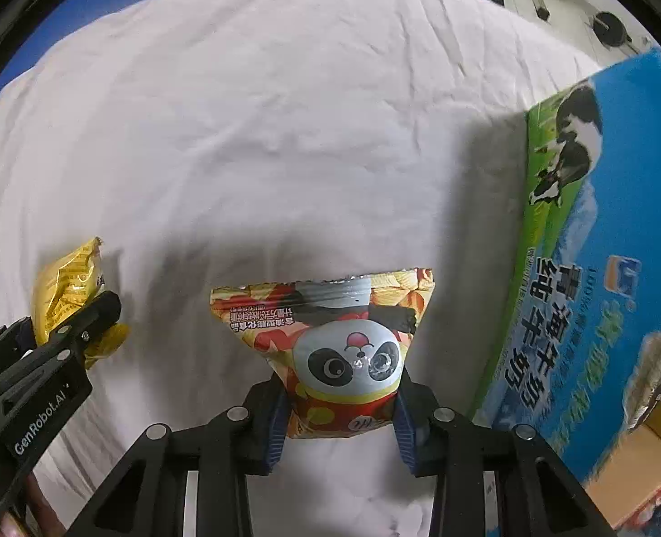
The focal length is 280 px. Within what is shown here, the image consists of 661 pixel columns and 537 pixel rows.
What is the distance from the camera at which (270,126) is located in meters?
0.131

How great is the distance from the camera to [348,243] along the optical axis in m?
0.136

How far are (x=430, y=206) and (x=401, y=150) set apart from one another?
1.27 inches

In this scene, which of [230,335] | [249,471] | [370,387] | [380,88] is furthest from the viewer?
[230,335]

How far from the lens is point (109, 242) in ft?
0.473

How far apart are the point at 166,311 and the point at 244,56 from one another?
16.0 cm

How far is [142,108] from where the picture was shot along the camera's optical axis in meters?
0.131

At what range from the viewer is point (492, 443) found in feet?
0.190

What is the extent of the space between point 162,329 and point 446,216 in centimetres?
17.6

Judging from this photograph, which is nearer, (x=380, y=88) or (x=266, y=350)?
(x=266, y=350)

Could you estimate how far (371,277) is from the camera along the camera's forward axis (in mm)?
99

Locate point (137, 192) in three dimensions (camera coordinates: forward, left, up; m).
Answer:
(0.139, 0.119, 0.049)

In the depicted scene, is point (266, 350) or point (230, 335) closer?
point (266, 350)

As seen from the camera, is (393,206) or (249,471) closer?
(249,471)

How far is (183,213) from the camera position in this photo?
0.139 meters

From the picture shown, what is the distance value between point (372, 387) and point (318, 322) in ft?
0.090

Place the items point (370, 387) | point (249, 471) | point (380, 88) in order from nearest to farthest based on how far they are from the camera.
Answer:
1. point (249, 471)
2. point (370, 387)
3. point (380, 88)

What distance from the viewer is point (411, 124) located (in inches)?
4.97

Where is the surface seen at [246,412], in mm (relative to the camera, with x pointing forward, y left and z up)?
(73, 26, -43)

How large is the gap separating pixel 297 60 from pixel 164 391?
0.734 feet

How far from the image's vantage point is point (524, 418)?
0.091 meters

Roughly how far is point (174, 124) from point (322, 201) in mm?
104

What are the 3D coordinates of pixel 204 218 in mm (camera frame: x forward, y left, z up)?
(139, 68, 28)
